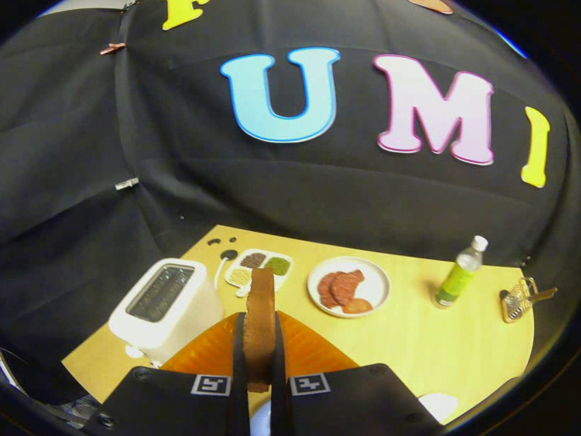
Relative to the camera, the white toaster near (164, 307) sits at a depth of 29.0 cm.
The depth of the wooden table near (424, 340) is 36.1 cm.
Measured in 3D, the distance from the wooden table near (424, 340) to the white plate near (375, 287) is 20.5 cm.
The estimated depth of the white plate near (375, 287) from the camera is 52.1 cm.
